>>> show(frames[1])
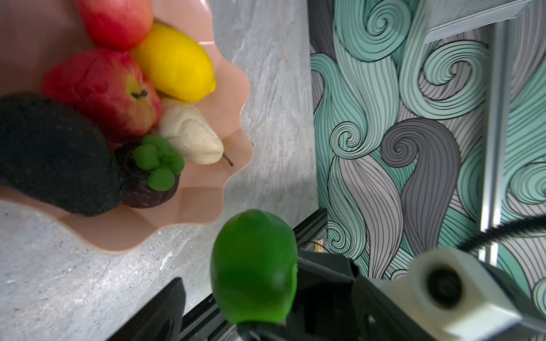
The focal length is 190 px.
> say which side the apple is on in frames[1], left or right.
Left.
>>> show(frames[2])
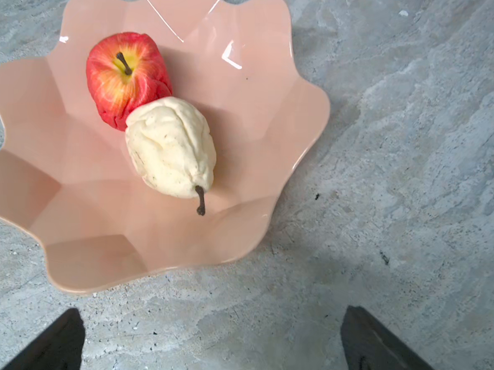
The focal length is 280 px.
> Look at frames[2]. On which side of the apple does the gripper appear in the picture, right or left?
Right.
